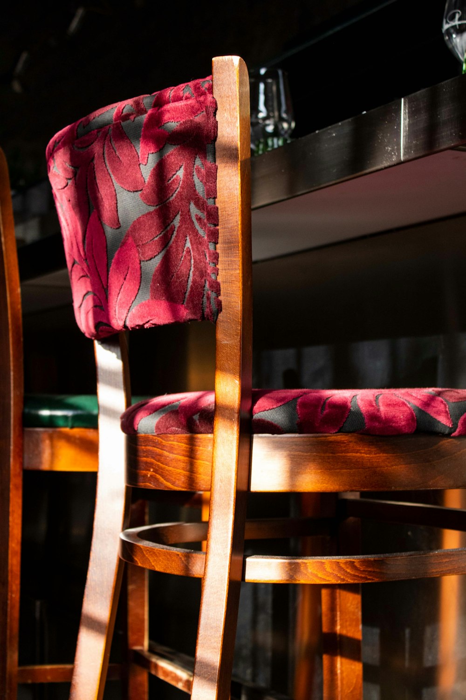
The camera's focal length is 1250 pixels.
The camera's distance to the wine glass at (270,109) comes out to 7.5 feet.
